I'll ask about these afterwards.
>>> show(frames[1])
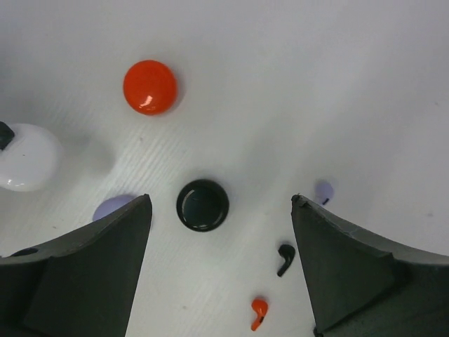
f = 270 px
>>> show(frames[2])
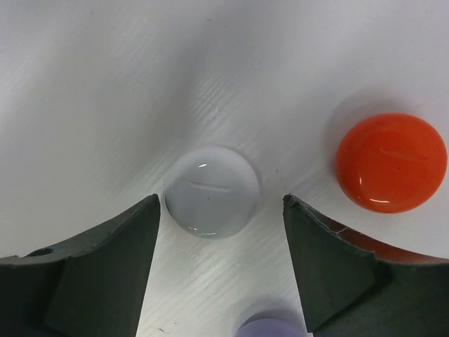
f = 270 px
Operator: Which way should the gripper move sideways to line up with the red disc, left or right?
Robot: right
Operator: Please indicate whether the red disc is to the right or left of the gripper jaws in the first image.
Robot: left
